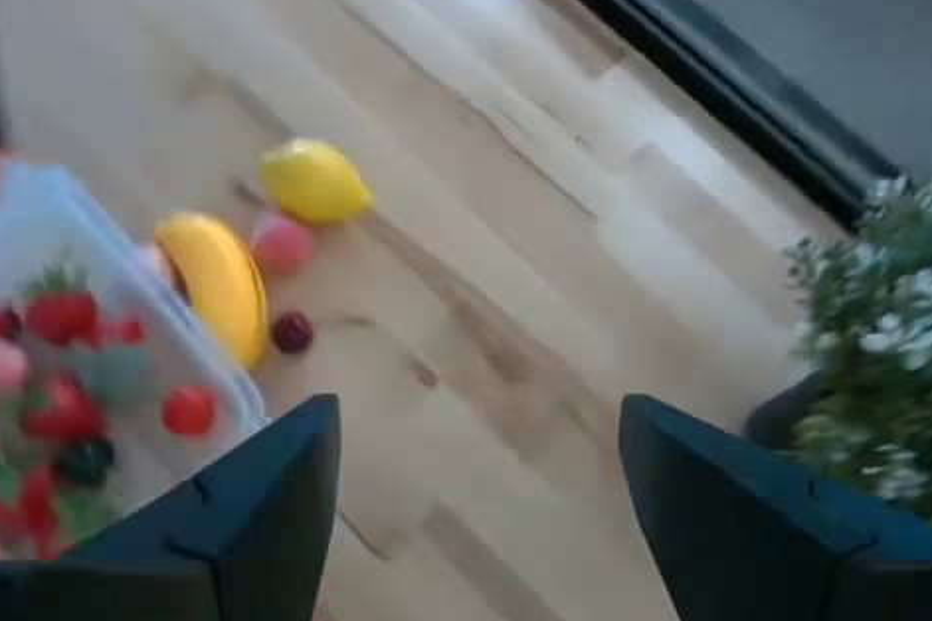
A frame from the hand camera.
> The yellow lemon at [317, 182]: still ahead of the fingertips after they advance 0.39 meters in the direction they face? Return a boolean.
false
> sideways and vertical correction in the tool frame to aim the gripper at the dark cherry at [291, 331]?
left: 8.5 centimeters; down: 6.9 centimeters
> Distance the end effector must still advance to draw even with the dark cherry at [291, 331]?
~21.0 centimeters
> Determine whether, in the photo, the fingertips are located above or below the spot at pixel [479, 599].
above
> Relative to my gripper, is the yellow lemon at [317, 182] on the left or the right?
left
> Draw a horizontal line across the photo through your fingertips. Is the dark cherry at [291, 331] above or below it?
above
